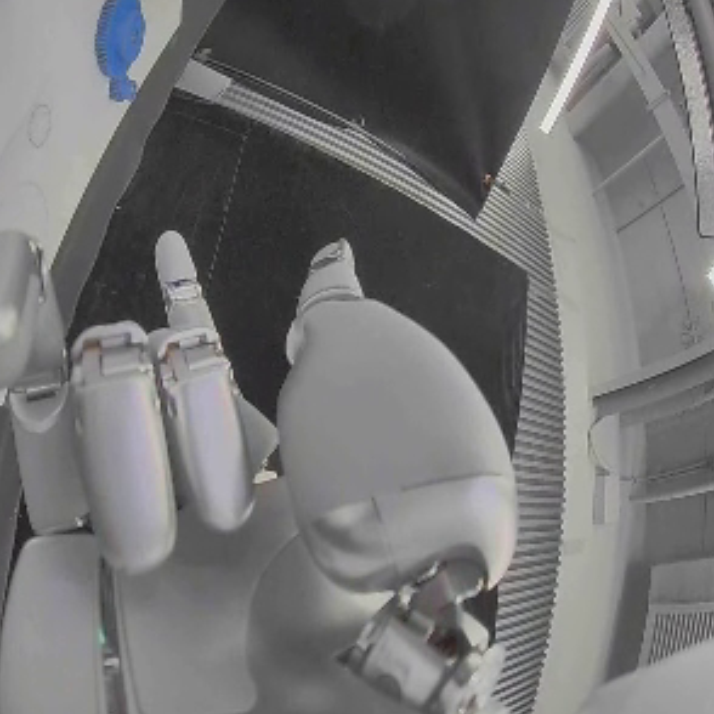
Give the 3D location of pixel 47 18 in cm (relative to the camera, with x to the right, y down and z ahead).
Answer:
(-16.6, -14.9, 8.3)

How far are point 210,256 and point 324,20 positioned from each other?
0.693 m

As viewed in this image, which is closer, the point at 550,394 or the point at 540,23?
the point at 540,23

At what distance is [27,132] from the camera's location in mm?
108

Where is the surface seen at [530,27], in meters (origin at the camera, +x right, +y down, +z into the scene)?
(0.671, -0.857, 0.846)

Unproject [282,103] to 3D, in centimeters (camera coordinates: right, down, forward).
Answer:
(-22.1, -66.7, 92.2)

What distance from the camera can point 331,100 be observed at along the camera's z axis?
0.939m

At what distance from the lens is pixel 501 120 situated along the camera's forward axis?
1.058 meters

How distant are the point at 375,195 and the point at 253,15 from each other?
0.594 metres

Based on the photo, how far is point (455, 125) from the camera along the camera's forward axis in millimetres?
1048

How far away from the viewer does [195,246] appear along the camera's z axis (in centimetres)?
69.2

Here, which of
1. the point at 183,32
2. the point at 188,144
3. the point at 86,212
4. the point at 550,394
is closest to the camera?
the point at 86,212

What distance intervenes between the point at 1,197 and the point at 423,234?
3.256 ft

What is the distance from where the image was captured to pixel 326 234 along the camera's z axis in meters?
0.836

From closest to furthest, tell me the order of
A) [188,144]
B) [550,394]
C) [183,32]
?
[183,32] → [188,144] → [550,394]

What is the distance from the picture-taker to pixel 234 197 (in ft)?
2.417

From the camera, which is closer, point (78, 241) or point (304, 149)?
point (78, 241)

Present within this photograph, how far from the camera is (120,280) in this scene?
2.029 ft

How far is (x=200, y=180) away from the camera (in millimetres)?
703

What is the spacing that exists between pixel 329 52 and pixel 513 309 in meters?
0.938

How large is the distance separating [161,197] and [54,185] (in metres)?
0.605

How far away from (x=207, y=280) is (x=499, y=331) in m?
0.922

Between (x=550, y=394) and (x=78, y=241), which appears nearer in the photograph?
(x=78, y=241)
